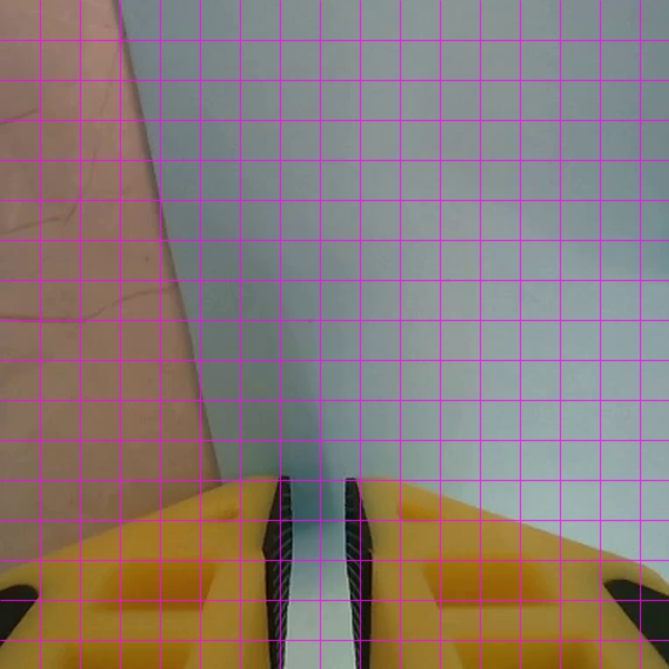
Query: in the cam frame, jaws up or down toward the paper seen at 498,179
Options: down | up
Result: up
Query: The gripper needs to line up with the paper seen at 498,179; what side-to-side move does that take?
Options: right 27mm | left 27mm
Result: right 27mm
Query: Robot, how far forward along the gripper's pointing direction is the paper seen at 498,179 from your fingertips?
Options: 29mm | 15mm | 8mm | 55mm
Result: 29mm
